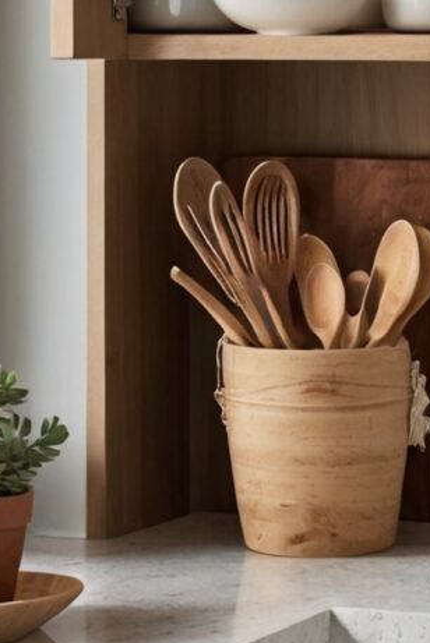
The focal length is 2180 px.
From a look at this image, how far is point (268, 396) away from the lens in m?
2.48

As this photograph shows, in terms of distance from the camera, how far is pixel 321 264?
2624 millimetres

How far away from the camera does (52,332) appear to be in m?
2.67

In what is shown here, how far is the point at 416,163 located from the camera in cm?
270

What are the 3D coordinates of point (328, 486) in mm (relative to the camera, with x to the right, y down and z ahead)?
(129, 187, 2468)

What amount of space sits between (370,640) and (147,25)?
0.81 metres

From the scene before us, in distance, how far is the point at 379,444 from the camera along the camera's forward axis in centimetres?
248

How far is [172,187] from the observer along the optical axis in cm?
277

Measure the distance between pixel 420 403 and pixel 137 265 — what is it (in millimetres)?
388

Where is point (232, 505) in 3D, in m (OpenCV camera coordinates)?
(0.02, 0.24, 2.85)

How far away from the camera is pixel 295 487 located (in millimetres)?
2479

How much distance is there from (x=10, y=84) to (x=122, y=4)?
0.24m

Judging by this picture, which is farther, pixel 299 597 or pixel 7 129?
pixel 7 129

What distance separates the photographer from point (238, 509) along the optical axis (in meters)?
2.72

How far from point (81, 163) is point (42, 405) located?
301 millimetres

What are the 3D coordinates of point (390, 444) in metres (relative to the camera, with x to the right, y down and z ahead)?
(0.20, 0.14, 2.49)

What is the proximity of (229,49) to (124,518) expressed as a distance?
0.60 m

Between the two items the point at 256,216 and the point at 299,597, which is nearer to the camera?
the point at 299,597

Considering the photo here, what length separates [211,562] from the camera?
247 cm

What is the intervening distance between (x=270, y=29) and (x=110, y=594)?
666 mm
